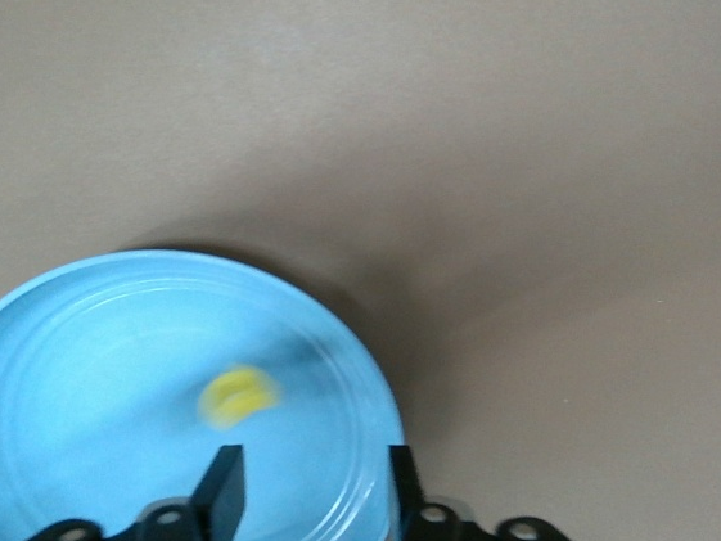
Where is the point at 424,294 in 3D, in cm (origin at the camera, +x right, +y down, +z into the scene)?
(2.9, 1.1, 22.4)

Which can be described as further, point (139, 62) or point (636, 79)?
point (636, 79)

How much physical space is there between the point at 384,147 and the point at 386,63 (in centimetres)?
3.2

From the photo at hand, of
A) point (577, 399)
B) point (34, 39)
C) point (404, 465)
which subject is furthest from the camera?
point (577, 399)

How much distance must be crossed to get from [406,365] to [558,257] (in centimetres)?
8.4

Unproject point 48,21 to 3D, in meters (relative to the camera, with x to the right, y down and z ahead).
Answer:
(-0.116, -0.093, 0.182)

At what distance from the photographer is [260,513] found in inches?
9.16

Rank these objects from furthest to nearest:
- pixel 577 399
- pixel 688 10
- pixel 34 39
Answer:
pixel 577 399 → pixel 688 10 → pixel 34 39

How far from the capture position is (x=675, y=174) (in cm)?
22.3

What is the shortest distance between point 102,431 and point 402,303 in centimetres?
14.6

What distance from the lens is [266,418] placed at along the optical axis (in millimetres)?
222

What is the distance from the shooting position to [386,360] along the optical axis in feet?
0.753

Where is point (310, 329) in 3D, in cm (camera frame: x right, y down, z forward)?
(-2.1, 2.5, 20.9)

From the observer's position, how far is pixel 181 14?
0.613 feet

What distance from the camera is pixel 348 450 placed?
8.97 inches

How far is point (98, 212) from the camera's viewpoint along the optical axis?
200 mm

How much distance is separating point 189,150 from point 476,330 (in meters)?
0.147

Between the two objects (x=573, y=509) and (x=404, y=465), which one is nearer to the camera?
(x=404, y=465)

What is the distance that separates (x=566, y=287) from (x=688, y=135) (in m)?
0.082

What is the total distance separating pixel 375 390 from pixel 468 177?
9.8 centimetres

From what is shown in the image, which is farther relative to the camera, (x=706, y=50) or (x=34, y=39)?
(x=706, y=50)

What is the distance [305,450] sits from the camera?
0.746 ft

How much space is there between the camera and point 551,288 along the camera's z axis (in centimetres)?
23.0
